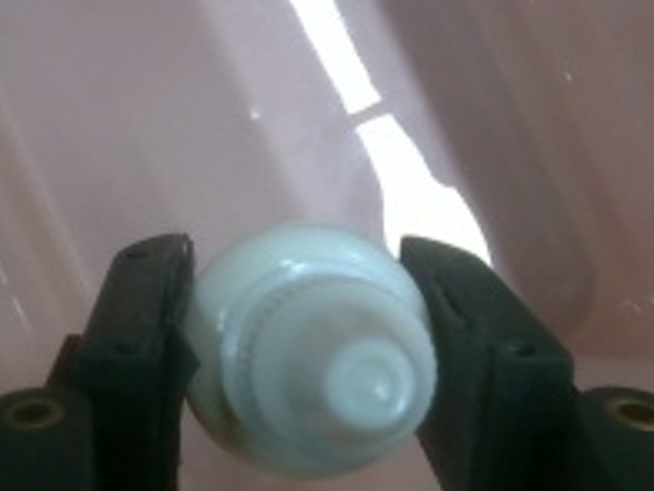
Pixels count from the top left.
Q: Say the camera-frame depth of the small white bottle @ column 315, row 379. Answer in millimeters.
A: Around 75 mm
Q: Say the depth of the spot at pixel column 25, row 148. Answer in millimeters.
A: Around 206 mm
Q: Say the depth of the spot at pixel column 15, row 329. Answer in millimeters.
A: Around 204 mm
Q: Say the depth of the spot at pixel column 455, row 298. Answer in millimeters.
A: Around 88 mm
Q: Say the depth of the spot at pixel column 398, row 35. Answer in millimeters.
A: Around 225 mm
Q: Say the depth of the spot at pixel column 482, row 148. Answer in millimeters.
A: Around 229 mm
